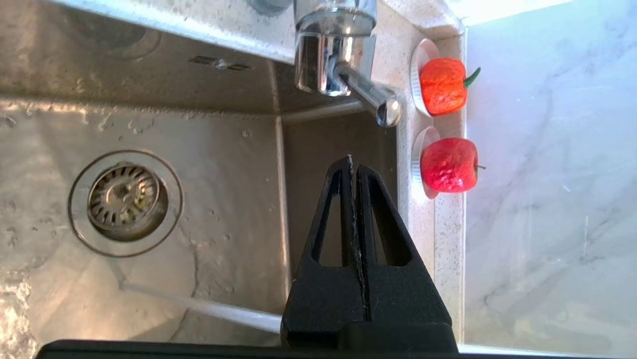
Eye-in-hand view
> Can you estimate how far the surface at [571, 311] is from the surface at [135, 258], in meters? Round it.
about 0.56 metres
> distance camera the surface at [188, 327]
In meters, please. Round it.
about 0.40 metres
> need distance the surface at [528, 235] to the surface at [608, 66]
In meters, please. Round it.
about 0.23 metres
